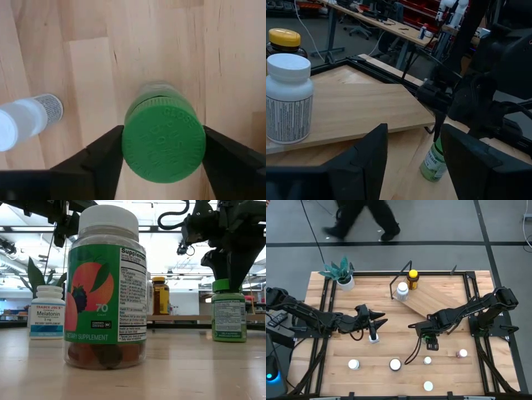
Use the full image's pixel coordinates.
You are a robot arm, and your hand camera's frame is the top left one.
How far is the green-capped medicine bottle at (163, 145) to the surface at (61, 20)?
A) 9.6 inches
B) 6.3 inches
B
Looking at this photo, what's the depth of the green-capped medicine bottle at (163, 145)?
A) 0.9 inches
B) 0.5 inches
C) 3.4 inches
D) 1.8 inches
C
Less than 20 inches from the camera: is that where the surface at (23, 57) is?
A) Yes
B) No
A
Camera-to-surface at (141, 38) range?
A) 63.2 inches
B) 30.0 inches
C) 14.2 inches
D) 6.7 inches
D
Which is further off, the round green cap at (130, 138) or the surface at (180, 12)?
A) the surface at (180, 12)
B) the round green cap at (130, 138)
A
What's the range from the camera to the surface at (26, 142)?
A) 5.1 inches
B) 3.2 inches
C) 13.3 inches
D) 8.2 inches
D
